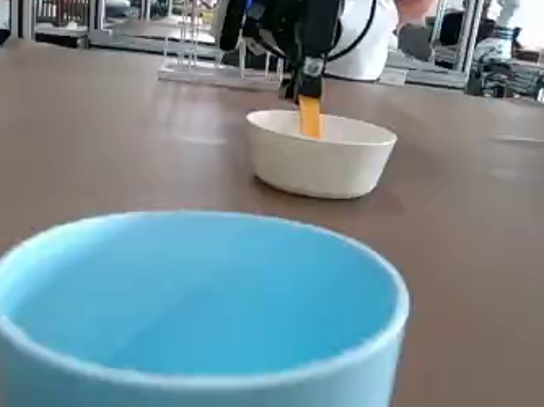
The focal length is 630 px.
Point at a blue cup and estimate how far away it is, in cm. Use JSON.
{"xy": [197, 363], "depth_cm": 13.9}
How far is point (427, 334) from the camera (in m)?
0.285
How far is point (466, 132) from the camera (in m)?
0.843
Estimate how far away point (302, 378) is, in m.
0.077
